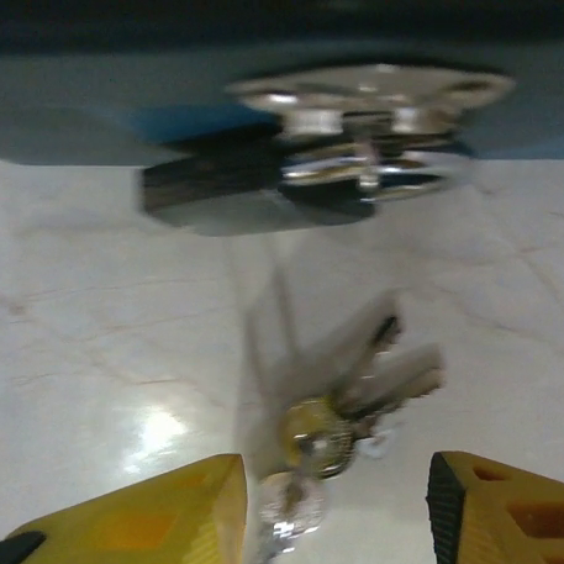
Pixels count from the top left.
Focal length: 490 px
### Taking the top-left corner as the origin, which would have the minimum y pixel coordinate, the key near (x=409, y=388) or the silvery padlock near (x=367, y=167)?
the silvery padlock

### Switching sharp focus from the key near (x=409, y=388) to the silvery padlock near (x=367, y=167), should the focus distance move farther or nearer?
nearer

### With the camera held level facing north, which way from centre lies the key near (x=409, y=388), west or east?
east

